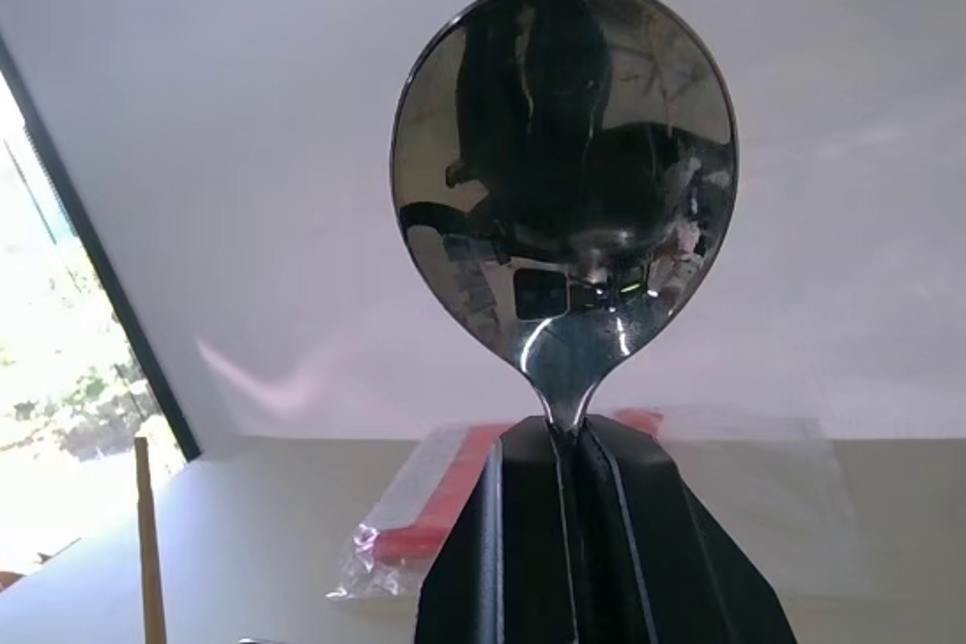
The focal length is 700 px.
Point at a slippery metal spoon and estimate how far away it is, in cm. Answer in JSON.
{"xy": [565, 177], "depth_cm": 9.7}
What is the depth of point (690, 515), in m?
0.071
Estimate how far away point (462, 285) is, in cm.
10.3
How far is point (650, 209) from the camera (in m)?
0.099
